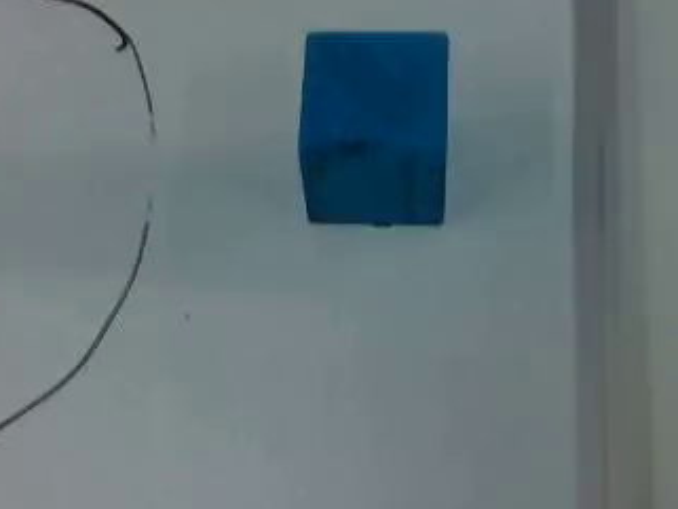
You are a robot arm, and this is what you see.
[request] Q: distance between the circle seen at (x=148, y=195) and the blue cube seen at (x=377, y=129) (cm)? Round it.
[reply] It comes to 10 cm.
